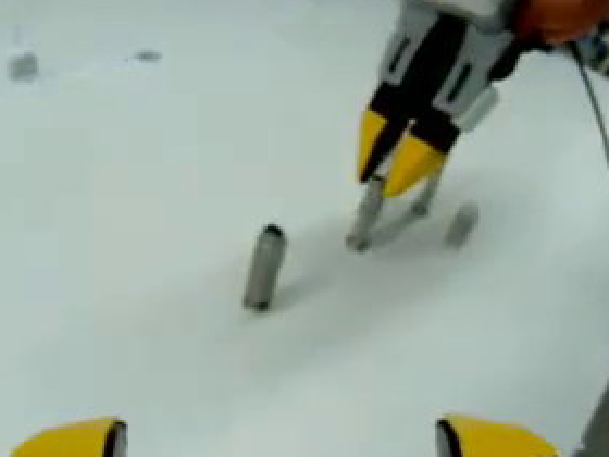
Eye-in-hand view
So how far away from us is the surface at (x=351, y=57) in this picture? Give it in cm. 69.7 centimeters
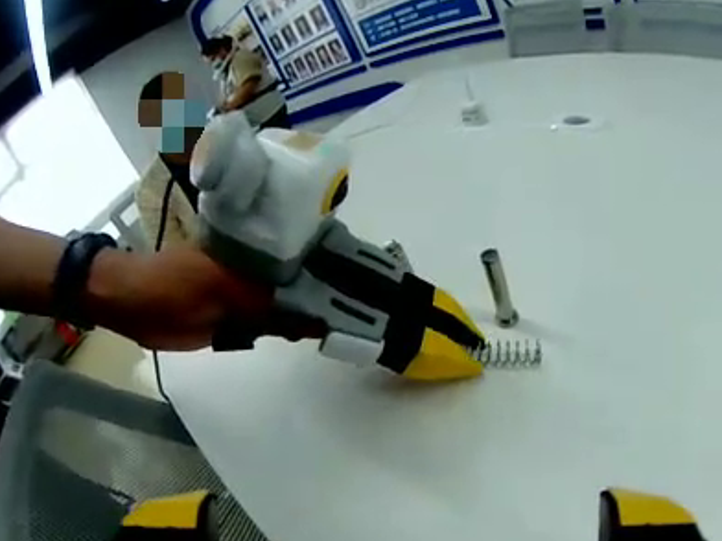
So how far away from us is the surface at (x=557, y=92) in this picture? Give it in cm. 59.7 centimeters
